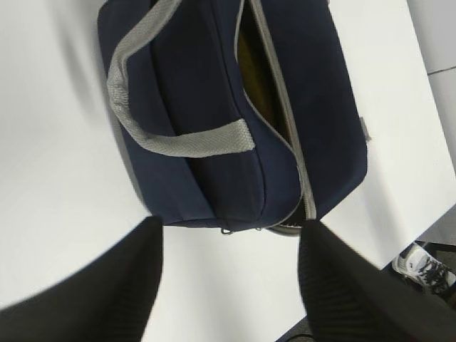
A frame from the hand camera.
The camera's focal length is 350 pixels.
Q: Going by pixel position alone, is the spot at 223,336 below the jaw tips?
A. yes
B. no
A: A
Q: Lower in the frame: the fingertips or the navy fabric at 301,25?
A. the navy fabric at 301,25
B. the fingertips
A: B
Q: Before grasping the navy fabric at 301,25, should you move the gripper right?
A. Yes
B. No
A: A
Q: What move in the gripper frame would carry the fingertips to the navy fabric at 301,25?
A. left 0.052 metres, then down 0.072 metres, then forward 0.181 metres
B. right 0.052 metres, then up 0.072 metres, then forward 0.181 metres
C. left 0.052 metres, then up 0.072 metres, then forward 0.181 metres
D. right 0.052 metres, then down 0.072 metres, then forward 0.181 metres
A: B
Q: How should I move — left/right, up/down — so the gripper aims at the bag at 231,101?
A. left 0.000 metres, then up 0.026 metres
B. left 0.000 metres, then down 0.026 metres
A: A
